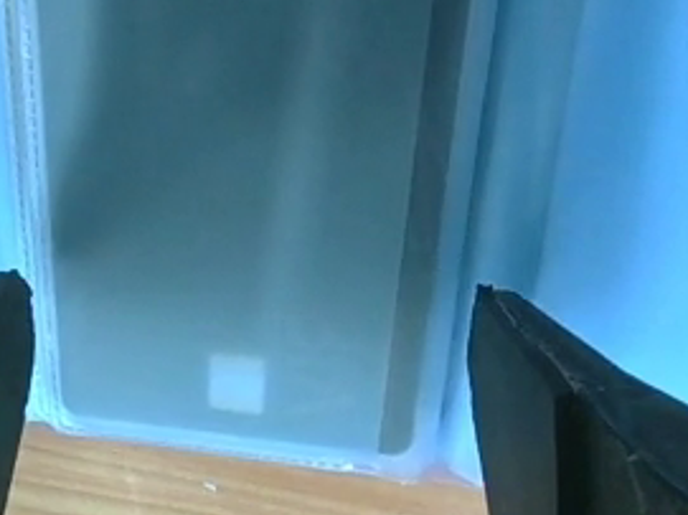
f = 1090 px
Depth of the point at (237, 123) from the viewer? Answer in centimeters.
Roughly 14.5 centimeters from the viewpoint.
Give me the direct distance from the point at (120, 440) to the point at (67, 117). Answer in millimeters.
roughly 60 millimeters
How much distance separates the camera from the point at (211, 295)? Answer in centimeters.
I'd say 16.0 centimeters.
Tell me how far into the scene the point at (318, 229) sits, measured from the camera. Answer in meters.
About 0.152 meters from the camera.
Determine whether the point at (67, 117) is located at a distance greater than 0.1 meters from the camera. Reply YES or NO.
YES
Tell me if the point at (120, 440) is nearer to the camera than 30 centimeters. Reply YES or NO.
YES
